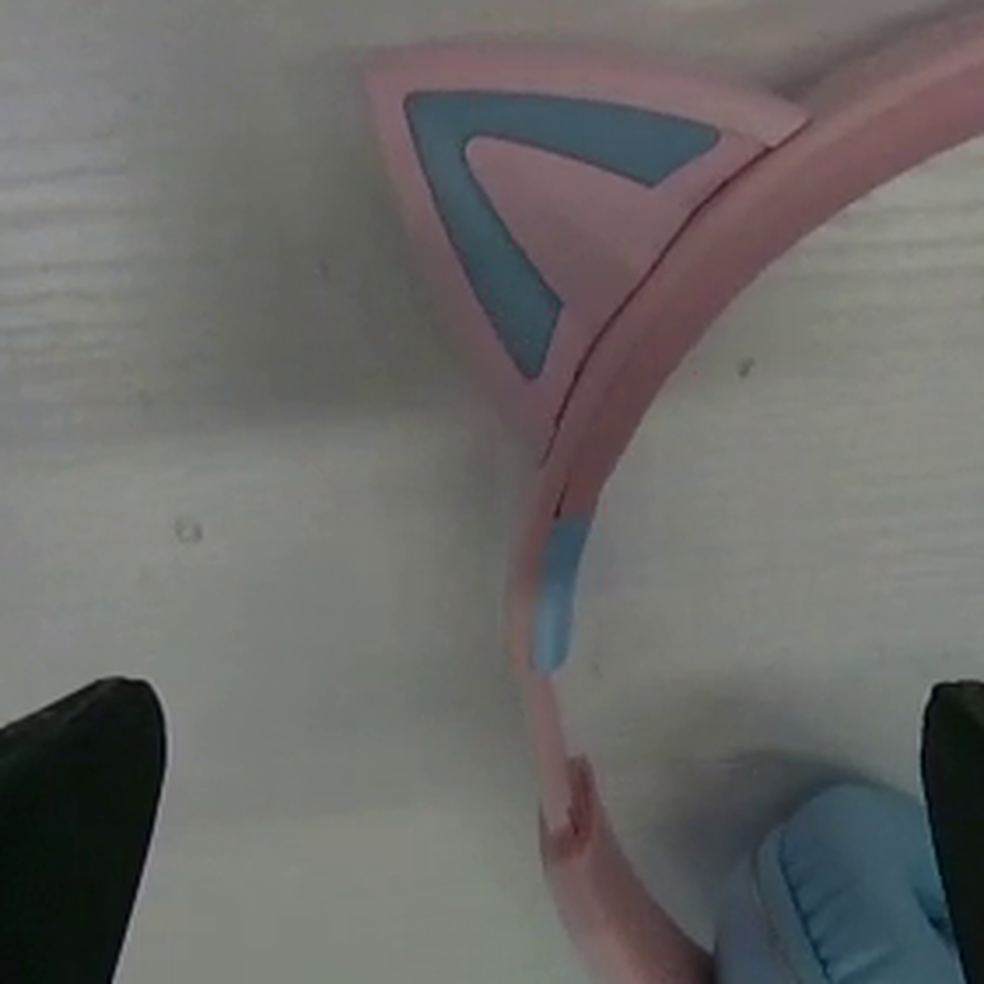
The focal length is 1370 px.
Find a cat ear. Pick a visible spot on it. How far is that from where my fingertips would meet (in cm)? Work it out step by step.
Where the fingertips would meet: pixel (536, 708), depth ≈ 14.9 cm
Cat ear: pixel (548, 169), depth ≈ 16.4 cm
Ahead = object depth − fingertip depth = 16.4 − 14.9 = 1.5 cm
Right of the fingertips ≈ 0.1 cm
Down from the fingertips ≈ -6.3 cm
Straight-line distance = √(ahead² + right² + down²) = √(1.5² + 0.1² + (-6.3)²) = 6.5 cm
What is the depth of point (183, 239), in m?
0.19
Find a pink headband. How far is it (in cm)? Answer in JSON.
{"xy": [632, 190], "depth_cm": 16.6}
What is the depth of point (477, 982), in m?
0.26
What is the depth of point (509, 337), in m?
0.17
